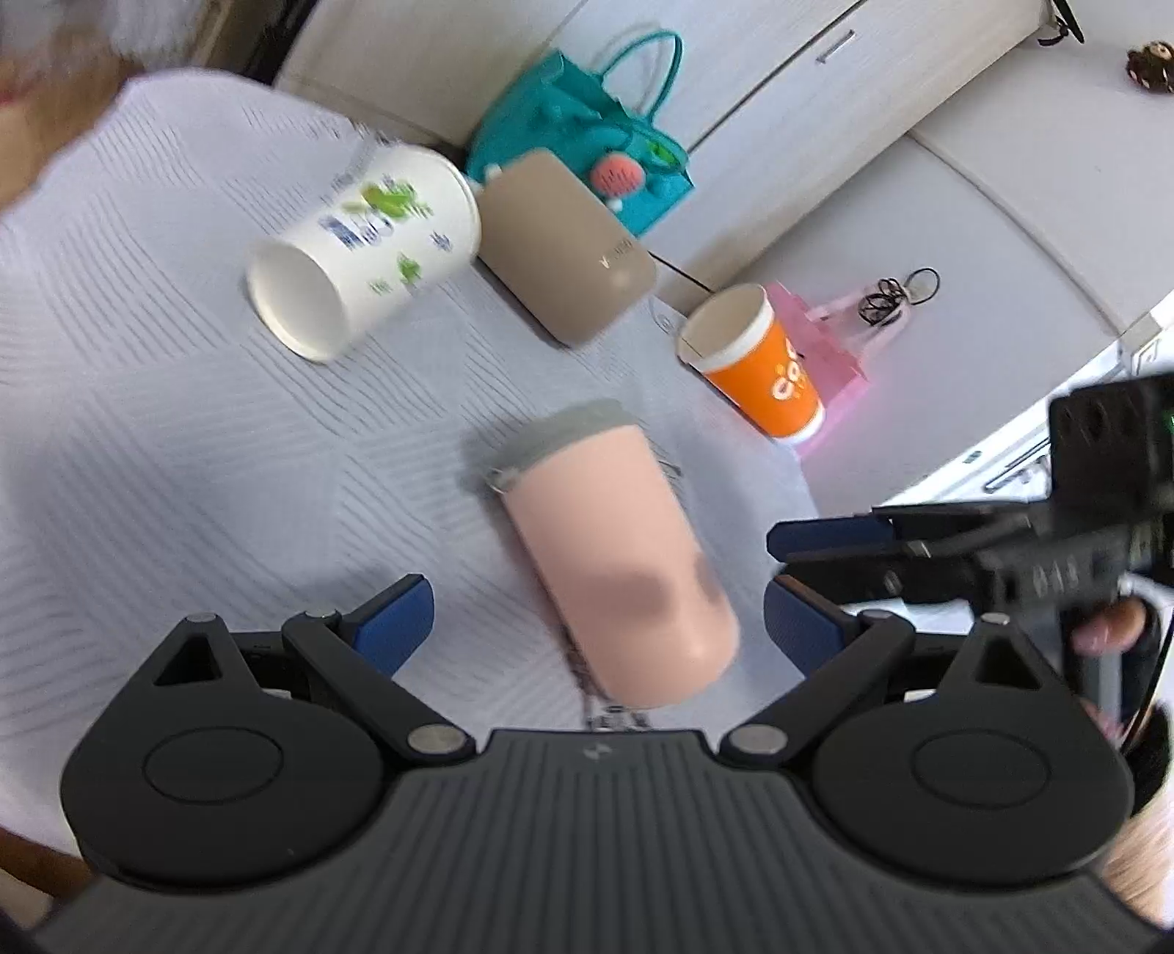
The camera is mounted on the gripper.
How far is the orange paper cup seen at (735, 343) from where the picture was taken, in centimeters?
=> 39.4 cm
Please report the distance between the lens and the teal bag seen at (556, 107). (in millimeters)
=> 594 mm
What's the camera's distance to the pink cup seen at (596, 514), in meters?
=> 0.183 m
